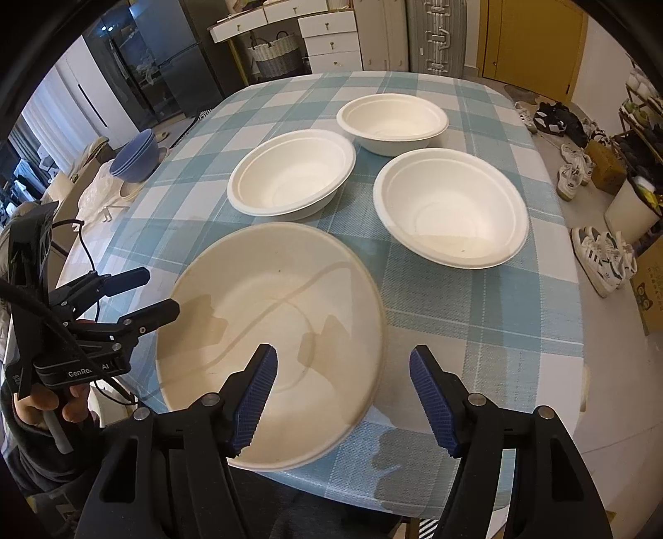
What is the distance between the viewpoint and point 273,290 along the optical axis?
0.749 feet

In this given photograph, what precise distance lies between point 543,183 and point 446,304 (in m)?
0.245

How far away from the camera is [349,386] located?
0.551 ft

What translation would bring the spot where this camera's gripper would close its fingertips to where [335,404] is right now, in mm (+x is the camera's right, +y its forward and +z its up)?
(-6, 38, -47)

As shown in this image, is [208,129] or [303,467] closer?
[303,467]

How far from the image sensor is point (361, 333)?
0.592 ft

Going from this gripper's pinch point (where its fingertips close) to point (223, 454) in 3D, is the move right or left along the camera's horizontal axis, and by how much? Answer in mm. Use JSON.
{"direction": "left", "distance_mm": 36}

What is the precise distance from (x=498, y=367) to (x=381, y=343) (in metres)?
0.110

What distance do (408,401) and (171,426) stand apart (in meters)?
0.166

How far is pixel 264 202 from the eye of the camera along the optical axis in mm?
276

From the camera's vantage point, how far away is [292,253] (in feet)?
0.717

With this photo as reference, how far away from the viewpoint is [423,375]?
0.096 m

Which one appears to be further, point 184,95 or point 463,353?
point 184,95

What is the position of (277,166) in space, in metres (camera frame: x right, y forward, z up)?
(-0.083, 0.288, 0.152)

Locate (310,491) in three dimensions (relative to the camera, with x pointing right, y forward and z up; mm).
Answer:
(-26, 157, -168)

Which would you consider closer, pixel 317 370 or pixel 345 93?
pixel 317 370

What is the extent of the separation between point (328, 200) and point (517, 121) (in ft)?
1.339

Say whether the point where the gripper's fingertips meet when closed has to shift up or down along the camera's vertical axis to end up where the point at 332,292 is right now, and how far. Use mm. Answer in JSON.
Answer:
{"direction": "up", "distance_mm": 32}

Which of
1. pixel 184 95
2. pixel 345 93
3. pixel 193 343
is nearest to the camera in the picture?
pixel 193 343

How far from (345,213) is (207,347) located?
0.195 m

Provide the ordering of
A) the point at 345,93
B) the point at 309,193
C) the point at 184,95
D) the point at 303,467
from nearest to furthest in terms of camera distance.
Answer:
1. the point at 303,467
2. the point at 309,193
3. the point at 345,93
4. the point at 184,95

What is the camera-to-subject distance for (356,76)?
44.3 centimetres

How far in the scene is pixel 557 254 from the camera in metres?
0.206

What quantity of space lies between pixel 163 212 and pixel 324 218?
0.289m

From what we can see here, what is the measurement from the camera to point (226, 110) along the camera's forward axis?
1.542ft

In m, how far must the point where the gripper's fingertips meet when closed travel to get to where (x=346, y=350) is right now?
0.061

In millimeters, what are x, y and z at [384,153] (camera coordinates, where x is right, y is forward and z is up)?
(52, 282, 164)
